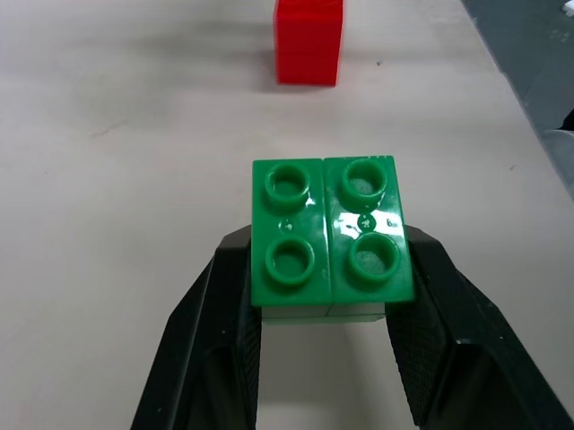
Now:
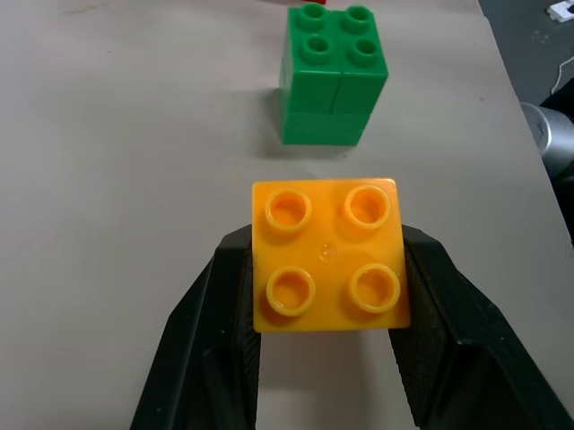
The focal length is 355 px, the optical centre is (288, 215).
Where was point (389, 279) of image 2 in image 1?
moved
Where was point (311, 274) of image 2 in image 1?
moved
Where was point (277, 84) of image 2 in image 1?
hidden
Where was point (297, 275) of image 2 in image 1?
moved
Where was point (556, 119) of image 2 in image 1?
out of view
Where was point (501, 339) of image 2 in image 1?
on the gripper
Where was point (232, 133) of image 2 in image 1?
hidden
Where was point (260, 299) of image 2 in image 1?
moved
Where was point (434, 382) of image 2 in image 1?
on the gripper
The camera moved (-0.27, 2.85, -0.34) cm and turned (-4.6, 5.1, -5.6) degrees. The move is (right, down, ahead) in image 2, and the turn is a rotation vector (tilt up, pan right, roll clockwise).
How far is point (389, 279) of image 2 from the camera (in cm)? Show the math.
In image 1: it moved, so can't triangulate
Depth ≈ 7.4 cm
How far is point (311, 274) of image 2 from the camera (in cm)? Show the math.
In image 1: it moved, so can't triangulate
Depth ≈ 7.7 cm
